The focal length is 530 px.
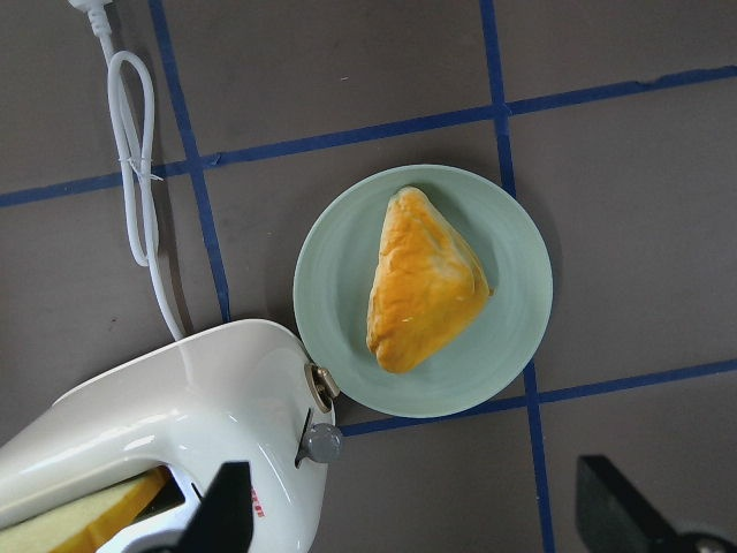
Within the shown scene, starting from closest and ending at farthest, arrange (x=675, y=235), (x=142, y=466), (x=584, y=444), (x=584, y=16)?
(x=142, y=466)
(x=584, y=16)
(x=675, y=235)
(x=584, y=444)

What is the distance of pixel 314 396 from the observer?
1.261 feet

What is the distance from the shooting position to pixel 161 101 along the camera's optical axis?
0.401 m

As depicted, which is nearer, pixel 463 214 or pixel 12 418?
pixel 463 214

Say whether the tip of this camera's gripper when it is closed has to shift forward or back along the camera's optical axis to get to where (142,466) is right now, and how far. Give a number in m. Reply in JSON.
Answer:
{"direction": "forward", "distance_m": 0.126}

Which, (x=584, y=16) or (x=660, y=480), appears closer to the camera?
(x=584, y=16)

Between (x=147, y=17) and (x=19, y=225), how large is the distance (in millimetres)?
191

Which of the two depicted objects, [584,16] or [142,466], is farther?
[584,16]

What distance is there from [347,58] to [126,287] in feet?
0.825

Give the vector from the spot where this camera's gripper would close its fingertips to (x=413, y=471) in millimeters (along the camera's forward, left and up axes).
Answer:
(307, -23, -114)

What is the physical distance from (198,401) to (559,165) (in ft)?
1.019

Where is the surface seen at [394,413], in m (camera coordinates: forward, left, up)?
(0.426, -0.015, -0.112)

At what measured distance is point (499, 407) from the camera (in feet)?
1.496

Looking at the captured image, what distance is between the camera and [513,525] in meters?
0.480

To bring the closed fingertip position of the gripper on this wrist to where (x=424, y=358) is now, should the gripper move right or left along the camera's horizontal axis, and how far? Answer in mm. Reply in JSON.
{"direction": "right", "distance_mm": 28}

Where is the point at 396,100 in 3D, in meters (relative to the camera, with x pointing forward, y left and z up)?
(0.403, -0.016, 0.130)

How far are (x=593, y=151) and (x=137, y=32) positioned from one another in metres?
0.355

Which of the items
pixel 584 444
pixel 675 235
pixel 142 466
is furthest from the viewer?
pixel 584 444

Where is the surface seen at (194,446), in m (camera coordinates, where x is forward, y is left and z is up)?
(0.284, 0.097, -0.093)

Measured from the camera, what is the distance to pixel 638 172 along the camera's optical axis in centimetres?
41.7

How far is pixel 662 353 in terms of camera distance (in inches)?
17.64

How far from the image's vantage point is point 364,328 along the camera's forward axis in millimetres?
436

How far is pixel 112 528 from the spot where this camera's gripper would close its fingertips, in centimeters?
18.2

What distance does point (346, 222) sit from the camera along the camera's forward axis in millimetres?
411

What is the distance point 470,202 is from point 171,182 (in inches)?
9.14

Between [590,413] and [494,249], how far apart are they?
0.559ft

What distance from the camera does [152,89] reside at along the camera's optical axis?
39.8 centimetres
